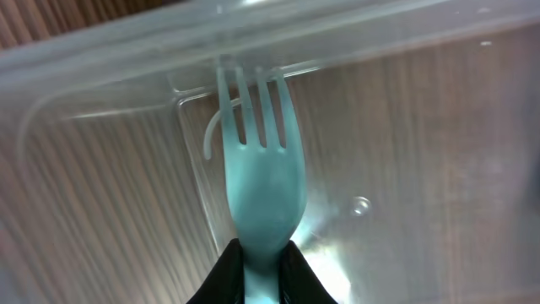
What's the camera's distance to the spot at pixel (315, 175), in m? 0.151m.
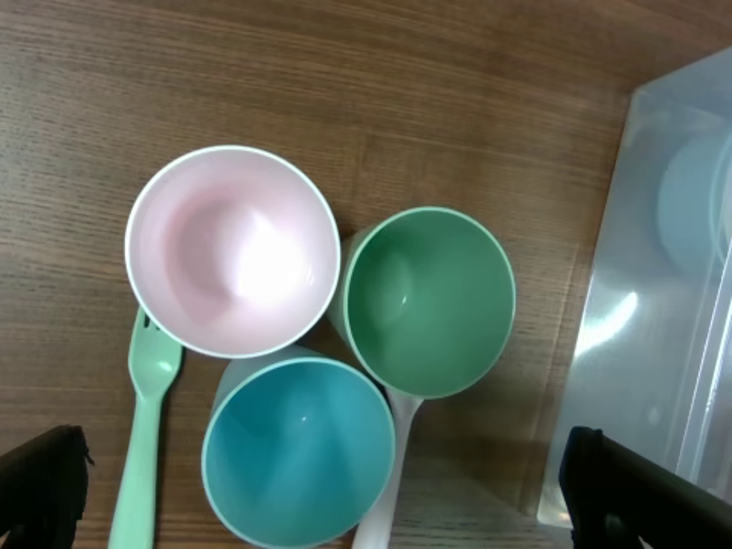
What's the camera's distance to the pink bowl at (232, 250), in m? 0.251m.
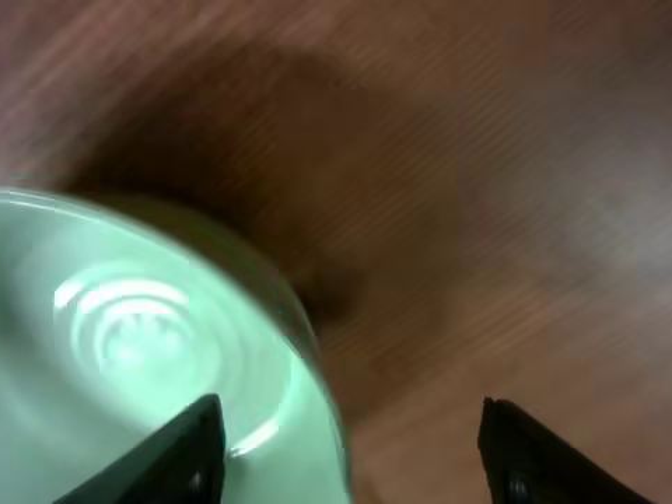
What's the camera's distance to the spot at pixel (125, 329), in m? 0.135m.
